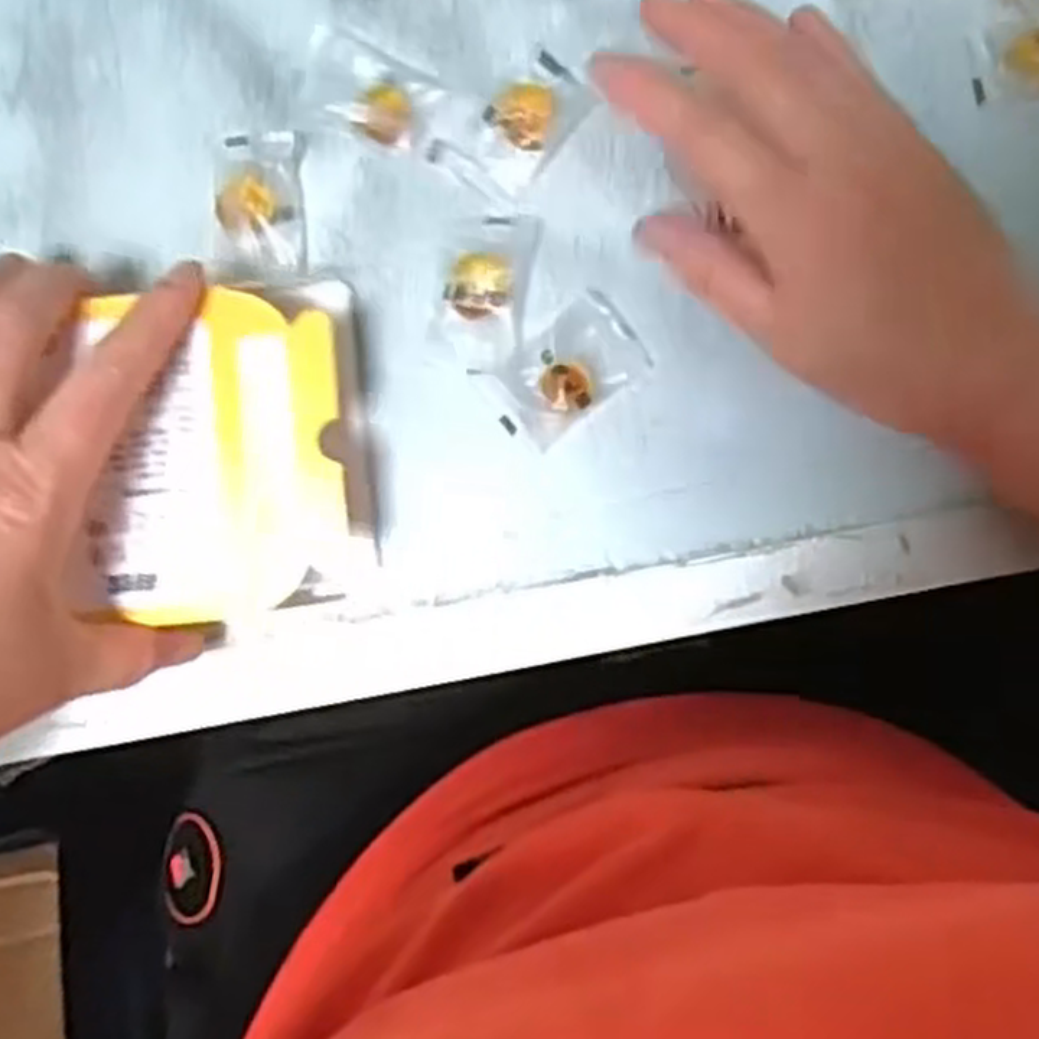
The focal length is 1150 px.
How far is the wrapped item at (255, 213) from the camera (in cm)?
40.9
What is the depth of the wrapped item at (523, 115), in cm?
40.4
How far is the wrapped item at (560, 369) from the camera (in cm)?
39.5
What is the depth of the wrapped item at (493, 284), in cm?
39.7
